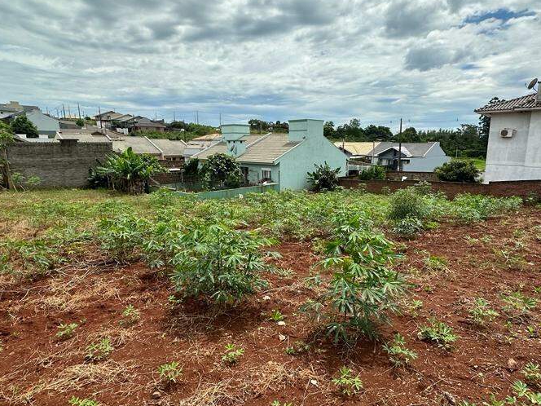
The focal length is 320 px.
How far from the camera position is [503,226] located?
24.3 feet

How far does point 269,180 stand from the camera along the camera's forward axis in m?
18.1

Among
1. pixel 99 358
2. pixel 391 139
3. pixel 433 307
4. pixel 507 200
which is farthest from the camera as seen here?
pixel 391 139

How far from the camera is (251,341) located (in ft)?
10.3

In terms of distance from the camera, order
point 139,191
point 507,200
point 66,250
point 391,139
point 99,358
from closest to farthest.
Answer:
point 99,358 < point 66,250 < point 507,200 < point 139,191 < point 391,139

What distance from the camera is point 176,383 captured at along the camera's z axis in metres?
2.61

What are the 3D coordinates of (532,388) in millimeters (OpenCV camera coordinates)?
(2043, 1443, 2314)

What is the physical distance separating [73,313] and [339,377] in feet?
10.0

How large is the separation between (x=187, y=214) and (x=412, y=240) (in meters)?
5.60

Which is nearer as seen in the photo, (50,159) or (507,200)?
(507,200)

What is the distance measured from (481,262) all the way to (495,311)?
178 centimetres

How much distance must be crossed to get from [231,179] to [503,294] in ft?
51.5

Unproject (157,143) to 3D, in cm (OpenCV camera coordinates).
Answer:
(-1182, -633, 3583)

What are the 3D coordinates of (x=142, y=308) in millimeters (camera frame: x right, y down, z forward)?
(-1469, 1231, 3865)

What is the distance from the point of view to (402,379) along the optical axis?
249cm

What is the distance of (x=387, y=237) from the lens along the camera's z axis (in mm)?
7001

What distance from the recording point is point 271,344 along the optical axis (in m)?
3.06

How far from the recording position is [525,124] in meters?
12.8

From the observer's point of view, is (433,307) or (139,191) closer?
(433,307)

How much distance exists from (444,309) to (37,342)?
4.28 m

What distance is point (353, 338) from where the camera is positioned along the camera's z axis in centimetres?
297

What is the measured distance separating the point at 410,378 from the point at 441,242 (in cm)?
450

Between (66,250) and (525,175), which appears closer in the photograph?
(66,250)
